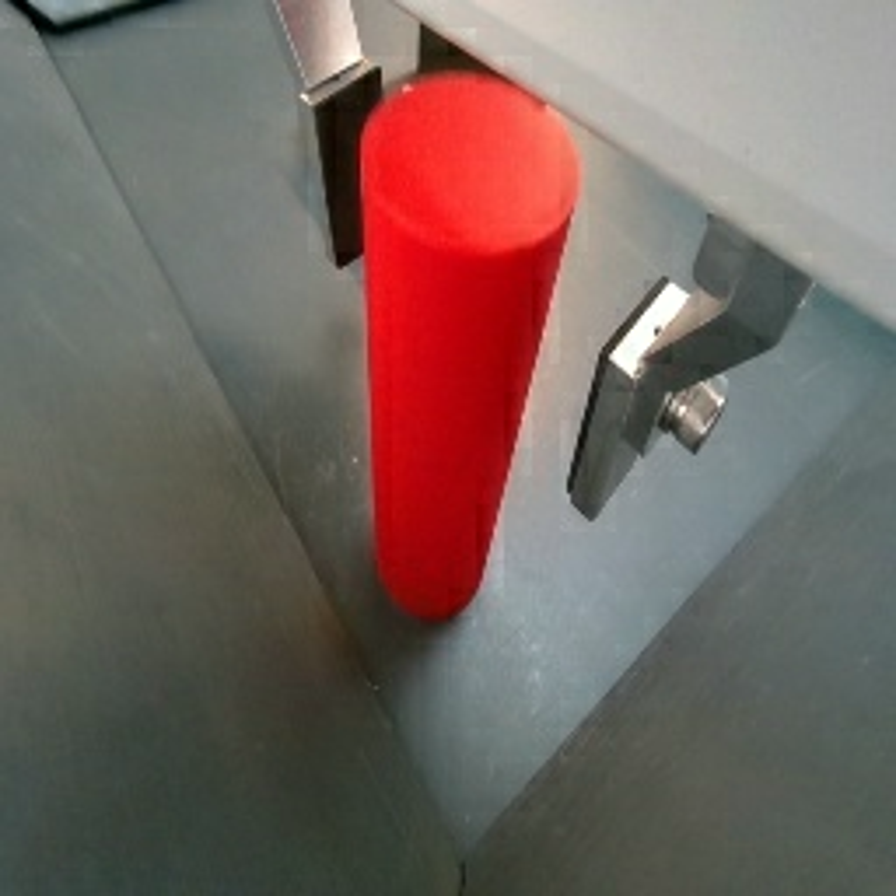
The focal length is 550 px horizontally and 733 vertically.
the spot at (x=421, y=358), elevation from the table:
12 centimetres.
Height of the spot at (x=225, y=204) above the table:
0 centimetres.
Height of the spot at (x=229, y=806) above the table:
6 centimetres.
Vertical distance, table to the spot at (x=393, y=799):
2 centimetres.
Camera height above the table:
22 centimetres.
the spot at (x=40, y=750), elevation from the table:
9 centimetres.
